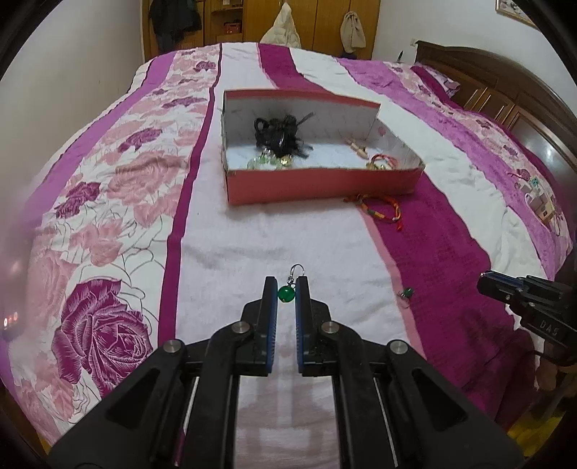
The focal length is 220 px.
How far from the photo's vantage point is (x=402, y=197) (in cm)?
28.0

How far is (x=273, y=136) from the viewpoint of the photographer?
0.293 metres

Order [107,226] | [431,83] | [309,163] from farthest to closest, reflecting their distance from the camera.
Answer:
1. [431,83]
2. [309,163]
3. [107,226]

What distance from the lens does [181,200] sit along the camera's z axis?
237 millimetres

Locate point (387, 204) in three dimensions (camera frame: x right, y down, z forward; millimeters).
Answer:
(133, -33, 264)

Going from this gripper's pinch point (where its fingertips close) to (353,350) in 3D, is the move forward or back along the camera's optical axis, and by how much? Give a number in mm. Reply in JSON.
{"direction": "back", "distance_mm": 65}

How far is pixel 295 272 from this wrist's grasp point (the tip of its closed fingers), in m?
0.060

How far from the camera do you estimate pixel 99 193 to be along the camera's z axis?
0.769ft

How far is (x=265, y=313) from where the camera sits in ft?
0.296

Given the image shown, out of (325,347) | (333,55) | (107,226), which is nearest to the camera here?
(325,347)

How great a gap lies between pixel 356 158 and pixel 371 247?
6.94 inches

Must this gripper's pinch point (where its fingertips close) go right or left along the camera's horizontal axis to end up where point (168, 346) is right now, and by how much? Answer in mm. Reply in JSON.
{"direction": "left", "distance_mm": 42}

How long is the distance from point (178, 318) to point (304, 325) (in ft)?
0.396

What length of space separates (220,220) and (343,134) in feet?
0.937

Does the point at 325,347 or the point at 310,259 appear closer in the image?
the point at 325,347

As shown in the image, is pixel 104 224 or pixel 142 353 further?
pixel 104 224

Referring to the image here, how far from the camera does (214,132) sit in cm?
34.1

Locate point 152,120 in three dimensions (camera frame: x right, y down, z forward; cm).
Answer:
(-29.1, -24.0, 38.0)

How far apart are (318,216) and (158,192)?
0.645 feet

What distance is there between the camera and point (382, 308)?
0.173 m

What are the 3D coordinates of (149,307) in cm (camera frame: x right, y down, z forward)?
(-11.3, 6.5, 15.2)

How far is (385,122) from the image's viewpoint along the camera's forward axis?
47.3 centimetres

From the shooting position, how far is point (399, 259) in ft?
0.676

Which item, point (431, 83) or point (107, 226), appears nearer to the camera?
point (107, 226)

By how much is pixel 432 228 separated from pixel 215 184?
0.924 ft

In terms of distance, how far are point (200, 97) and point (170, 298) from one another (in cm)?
54.3

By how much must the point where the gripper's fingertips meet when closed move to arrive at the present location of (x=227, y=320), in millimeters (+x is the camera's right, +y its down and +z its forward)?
(-44, 35, 27)
